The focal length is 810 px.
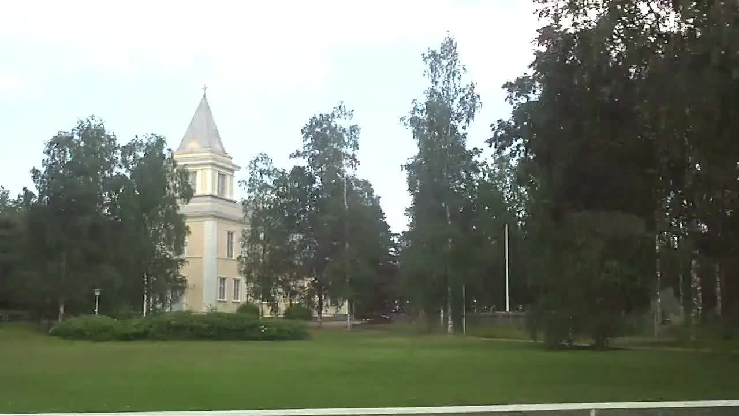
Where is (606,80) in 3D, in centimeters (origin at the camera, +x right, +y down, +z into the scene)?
(416, -225, 1428)

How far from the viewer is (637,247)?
17.6 m

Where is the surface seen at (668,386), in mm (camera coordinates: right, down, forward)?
(5734, 3418, 15602)

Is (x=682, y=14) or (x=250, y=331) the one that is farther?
(x=250, y=331)

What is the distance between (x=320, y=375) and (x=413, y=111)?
28.6m

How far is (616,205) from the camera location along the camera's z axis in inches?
624

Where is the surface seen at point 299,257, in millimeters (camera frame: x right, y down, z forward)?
(-4436, 3158, 51406)

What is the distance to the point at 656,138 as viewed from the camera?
1405 centimetres

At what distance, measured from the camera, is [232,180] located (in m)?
70.1

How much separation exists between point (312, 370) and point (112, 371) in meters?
4.75

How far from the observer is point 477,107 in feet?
147

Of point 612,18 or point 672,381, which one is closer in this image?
point 612,18

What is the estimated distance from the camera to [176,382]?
16.3 m

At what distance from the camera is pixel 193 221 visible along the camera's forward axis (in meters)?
66.0

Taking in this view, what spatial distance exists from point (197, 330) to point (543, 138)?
2656 centimetres

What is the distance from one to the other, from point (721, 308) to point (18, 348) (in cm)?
2418

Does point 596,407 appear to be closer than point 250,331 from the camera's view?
Yes

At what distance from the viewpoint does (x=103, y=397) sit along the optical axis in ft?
44.9

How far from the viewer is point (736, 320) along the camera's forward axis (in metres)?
22.8

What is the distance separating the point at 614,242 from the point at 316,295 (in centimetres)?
3628

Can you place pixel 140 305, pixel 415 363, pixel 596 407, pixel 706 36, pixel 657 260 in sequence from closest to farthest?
1. pixel 596 407
2. pixel 706 36
3. pixel 657 260
4. pixel 415 363
5. pixel 140 305

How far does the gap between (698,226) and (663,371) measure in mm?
4564

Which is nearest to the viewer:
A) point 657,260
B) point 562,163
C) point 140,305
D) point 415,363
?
point 562,163
